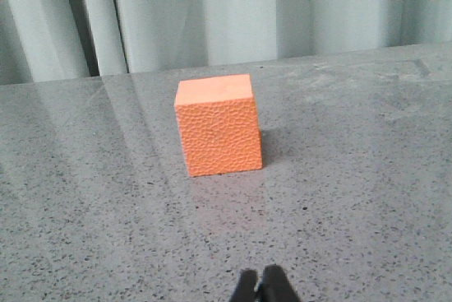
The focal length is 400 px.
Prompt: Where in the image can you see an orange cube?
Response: [219, 123]

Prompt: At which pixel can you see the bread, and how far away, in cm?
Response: not in frame

